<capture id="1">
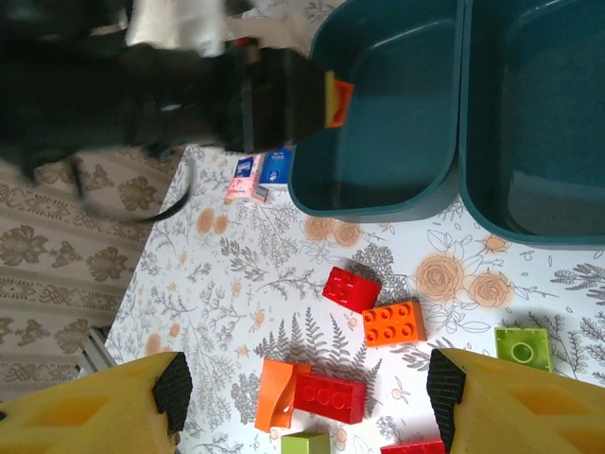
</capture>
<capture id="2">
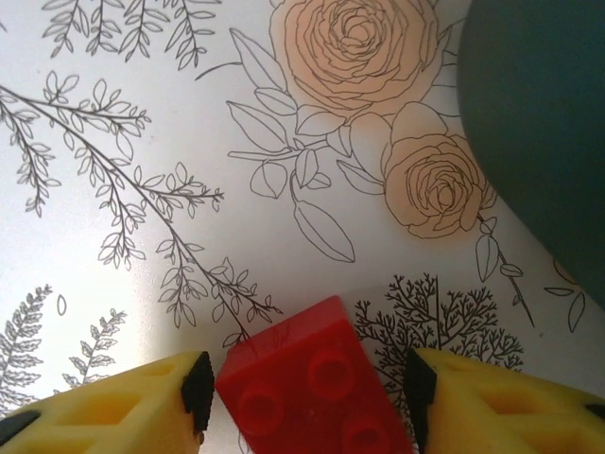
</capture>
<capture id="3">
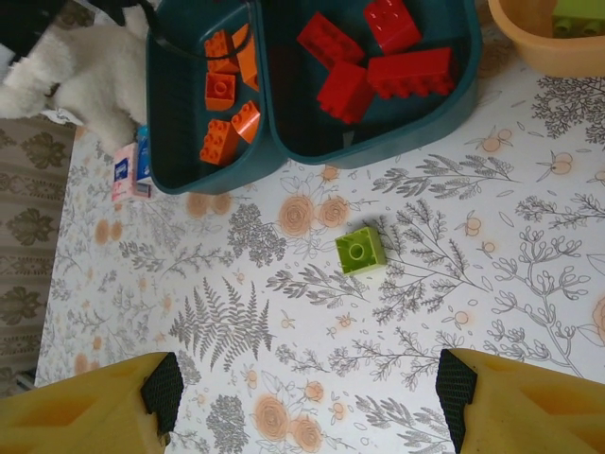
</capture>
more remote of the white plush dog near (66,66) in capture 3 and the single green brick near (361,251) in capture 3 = white plush dog
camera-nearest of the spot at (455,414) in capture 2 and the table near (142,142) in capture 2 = spot at (455,414) in capture 2
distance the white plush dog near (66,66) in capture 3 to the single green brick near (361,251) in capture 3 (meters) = 0.395
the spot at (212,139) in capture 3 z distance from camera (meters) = 0.409
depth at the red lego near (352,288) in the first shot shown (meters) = 0.344
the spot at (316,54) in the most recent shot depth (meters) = 0.345
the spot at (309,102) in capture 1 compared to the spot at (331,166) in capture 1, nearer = spot at (309,102) in capture 1
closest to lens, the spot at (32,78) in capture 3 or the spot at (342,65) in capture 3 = spot at (342,65) in capture 3
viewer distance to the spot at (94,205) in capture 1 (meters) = 0.635
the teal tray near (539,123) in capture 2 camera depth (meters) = 0.088
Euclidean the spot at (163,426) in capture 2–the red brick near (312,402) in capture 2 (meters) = 0.030
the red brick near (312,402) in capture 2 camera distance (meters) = 0.077
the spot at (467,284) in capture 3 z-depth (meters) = 0.269
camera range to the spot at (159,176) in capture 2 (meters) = 0.092
